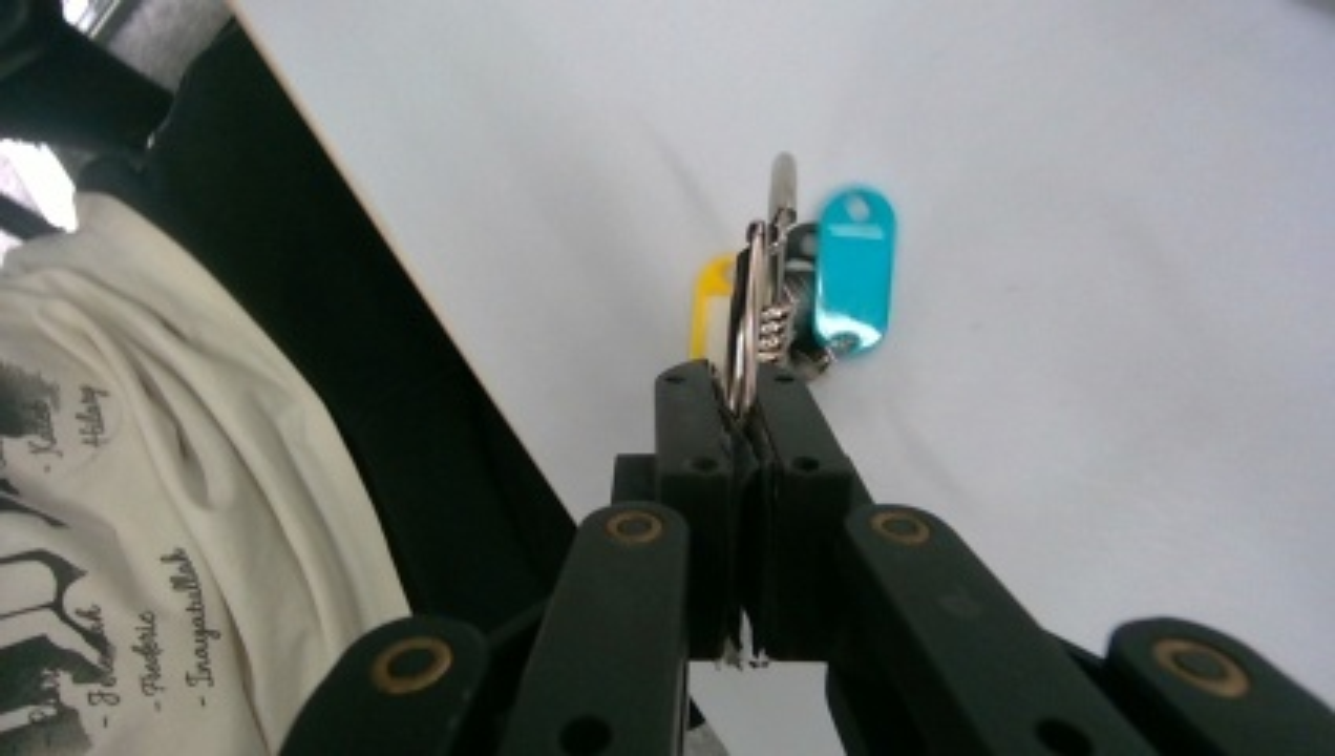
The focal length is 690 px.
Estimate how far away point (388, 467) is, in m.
0.341
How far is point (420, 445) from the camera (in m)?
0.334
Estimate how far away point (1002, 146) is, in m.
0.186
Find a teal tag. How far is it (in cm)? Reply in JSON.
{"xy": [854, 250], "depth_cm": 18.6}
